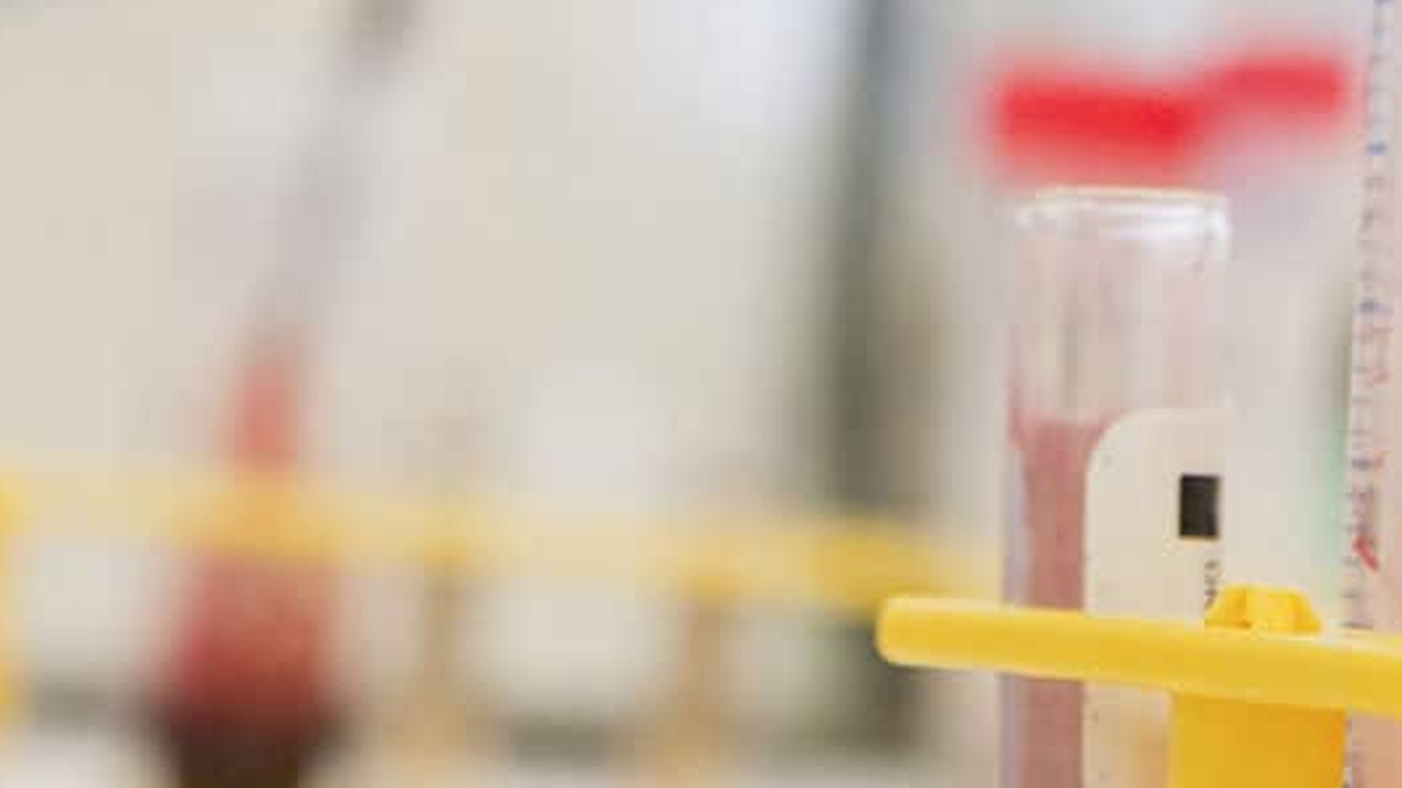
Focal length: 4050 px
Which of these is closer to the viewer: the point at (x=386, y=220) or the test tube seen at (x=1284, y=291)?

test tube seen at (x=1284, y=291)

Find the distance between the blood sample seen at (x=254, y=641) and the camera. (in millimetres)

659

Work out how far the yellow plastic rail seen at (x=473, y=533) is from the test tube seen at (x=1284, y=291). (in millimetres)

128

The yellow plastic rail seen at (x=473, y=533) is how far from the camera, in millimetres?

612

Tell me how far into the scene the point at (x=855, y=64) sits, measured from the camera. (in millimetres)

866

Estimate the distance between the camera and the point at (x=241, y=607). (in millimetres)

654

